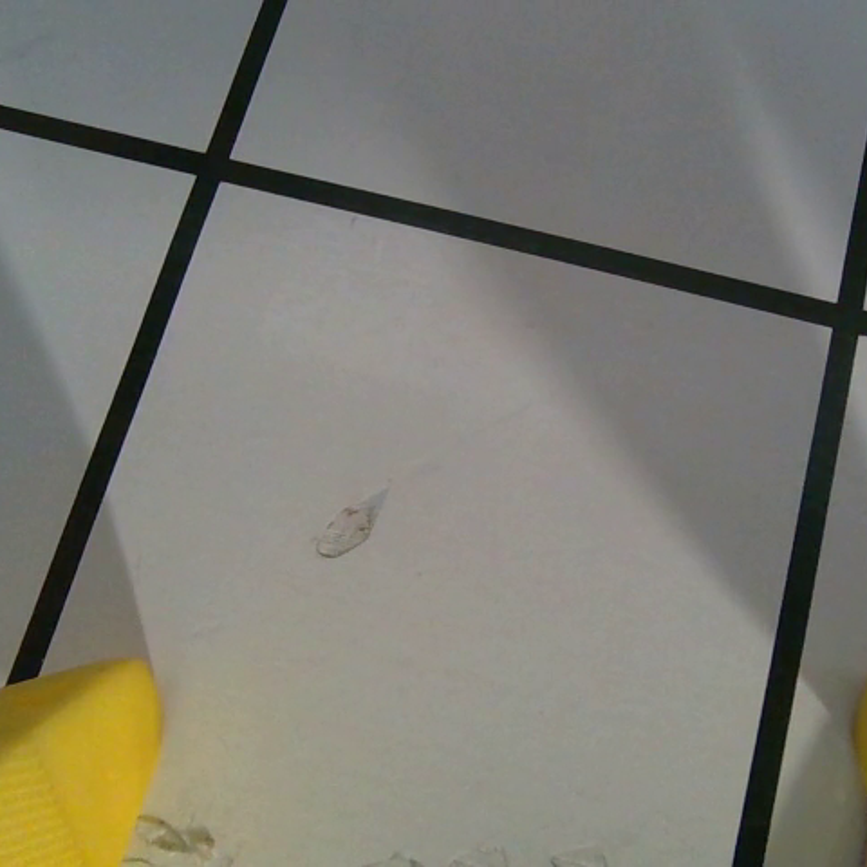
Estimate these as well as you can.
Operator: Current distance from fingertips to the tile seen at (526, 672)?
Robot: ~4 millimeters.
